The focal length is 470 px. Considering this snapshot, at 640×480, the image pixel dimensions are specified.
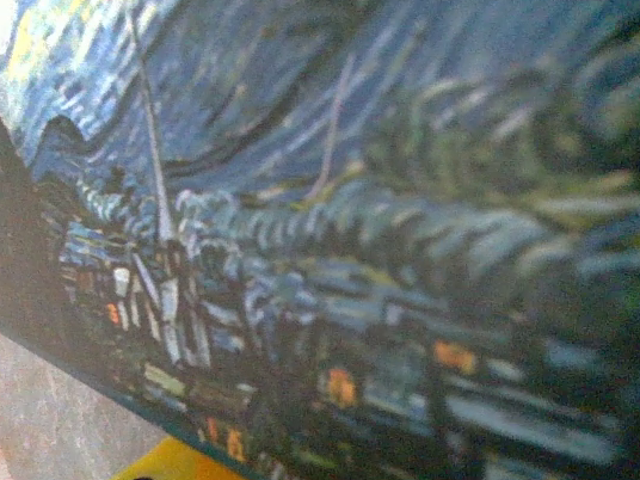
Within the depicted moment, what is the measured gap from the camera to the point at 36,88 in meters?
0.060

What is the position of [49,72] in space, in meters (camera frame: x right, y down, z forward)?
(-0.033, -0.020, 0.057)

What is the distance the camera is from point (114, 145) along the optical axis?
2.00 inches

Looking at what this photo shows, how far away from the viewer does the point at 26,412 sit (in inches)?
15.29

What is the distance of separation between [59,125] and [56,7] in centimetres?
1.3

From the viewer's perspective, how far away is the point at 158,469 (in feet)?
0.213

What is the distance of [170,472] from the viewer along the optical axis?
0.064 meters

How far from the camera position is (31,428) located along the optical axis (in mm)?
386

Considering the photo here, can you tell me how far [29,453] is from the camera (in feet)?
1.336

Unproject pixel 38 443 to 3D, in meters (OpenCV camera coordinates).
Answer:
(-0.232, 0.168, 0.380)

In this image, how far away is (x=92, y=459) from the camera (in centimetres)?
30.0

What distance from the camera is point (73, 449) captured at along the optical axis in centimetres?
32.3

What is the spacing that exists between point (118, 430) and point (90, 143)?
10.03 inches

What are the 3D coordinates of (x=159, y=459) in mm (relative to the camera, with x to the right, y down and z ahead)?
(-24, 32, 68)
